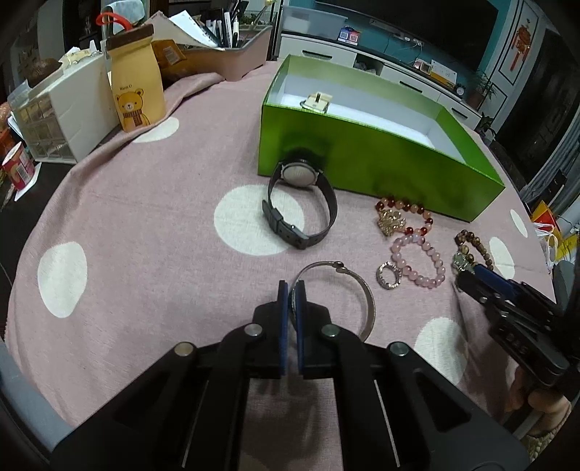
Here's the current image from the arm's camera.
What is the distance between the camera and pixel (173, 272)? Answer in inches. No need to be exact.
5 in.
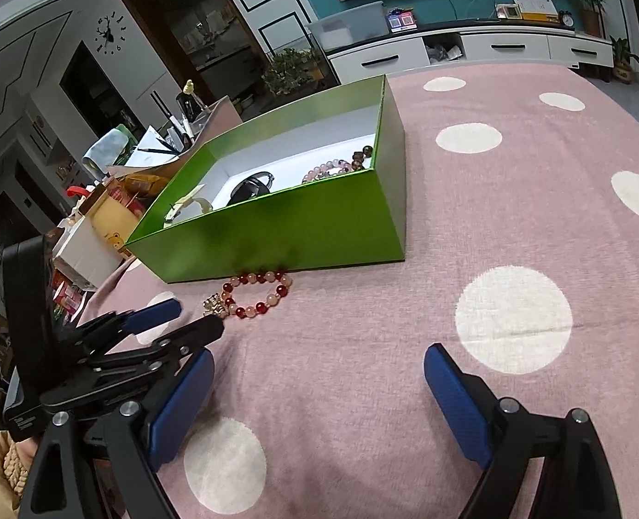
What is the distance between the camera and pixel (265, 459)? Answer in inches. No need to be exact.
5 in.
